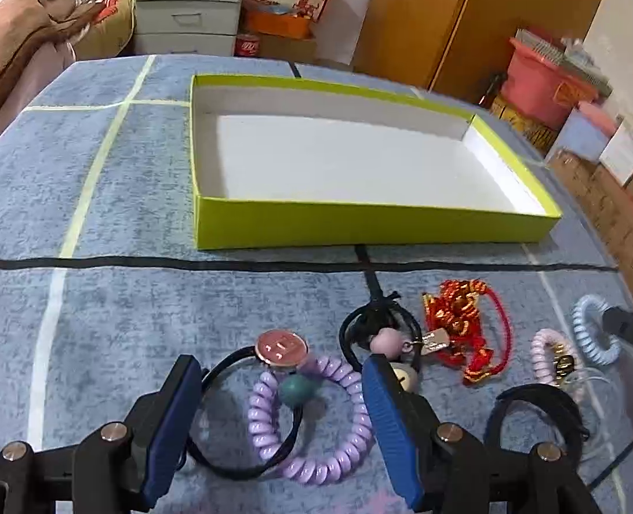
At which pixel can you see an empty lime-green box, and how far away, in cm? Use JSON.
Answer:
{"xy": [367, 222], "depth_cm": 18.4}

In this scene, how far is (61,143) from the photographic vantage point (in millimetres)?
196

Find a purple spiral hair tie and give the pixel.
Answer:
(315,451)

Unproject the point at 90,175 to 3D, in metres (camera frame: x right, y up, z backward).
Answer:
(-0.137, 0.052, -0.184)

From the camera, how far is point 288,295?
0.548 feet

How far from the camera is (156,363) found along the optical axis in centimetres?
12.8

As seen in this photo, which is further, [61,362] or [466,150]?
[466,150]

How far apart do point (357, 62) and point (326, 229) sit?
5.710 feet

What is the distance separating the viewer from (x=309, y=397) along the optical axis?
0.413 ft

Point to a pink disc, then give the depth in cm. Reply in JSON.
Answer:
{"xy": [283, 350], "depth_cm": 13.2}

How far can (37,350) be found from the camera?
0.111 m

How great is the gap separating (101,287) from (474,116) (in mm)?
362

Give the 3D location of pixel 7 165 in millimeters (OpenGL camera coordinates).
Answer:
(-208, 66, -169)

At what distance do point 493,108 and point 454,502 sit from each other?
1.260 meters

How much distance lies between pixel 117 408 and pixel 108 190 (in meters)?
0.127

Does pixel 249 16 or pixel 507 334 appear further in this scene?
pixel 249 16

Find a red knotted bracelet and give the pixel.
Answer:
(465,330)

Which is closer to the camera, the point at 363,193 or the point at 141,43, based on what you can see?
the point at 363,193

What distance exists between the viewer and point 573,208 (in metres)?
0.343

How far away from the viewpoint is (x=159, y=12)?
951mm

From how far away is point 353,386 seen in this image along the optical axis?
0.463 feet

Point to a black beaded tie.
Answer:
(381,335)
